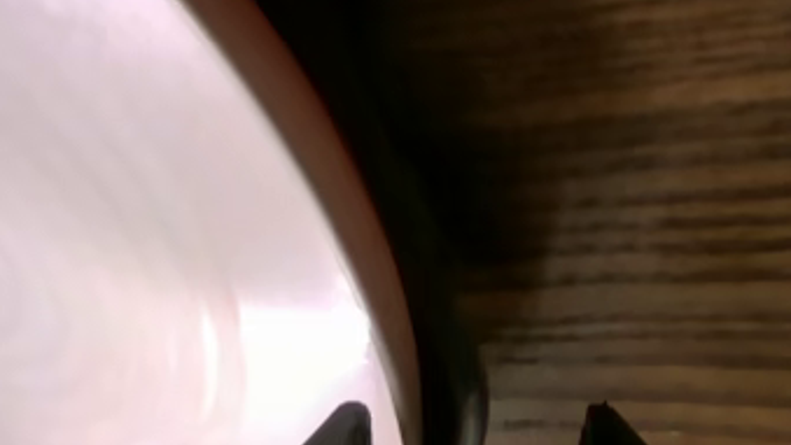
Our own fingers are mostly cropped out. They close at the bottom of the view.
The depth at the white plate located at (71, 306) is 0.130 m.
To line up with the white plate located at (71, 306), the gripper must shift left.
